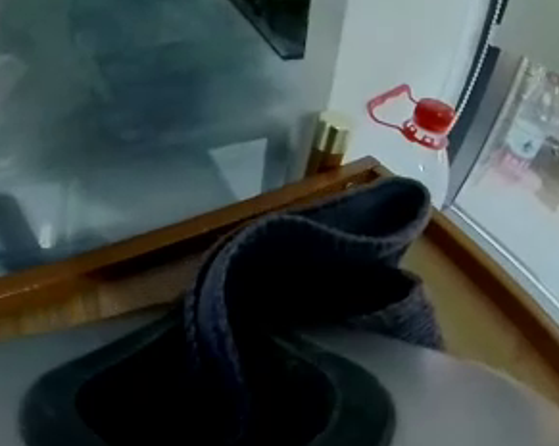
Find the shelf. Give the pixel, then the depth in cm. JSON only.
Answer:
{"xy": [91, 270], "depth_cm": 12.3}

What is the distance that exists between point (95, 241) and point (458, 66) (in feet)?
1.346

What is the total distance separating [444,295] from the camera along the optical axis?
16.6 centimetres

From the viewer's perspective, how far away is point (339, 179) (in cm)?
19.6

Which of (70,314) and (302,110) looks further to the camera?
(302,110)

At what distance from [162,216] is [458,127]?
393 millimetres

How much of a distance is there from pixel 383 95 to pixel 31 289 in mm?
295

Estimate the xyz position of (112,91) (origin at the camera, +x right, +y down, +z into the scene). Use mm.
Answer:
(-82, -64, 118)

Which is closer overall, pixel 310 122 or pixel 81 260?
pixel 81 260

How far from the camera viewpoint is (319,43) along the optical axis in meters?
0.184

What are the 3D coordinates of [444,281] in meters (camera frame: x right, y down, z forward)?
(0.099, 0.037, 0.172)

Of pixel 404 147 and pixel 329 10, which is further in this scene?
pixel 404 147

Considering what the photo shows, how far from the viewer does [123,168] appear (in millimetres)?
152

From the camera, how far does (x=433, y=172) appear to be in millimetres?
248

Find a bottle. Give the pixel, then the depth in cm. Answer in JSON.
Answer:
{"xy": [423, 125], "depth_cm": 23.0}

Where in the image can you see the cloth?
(312, 248)

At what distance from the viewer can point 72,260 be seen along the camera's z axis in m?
0.122

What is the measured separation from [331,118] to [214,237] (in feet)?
0.357

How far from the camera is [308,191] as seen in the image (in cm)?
18.6

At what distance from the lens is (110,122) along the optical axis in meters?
0.128
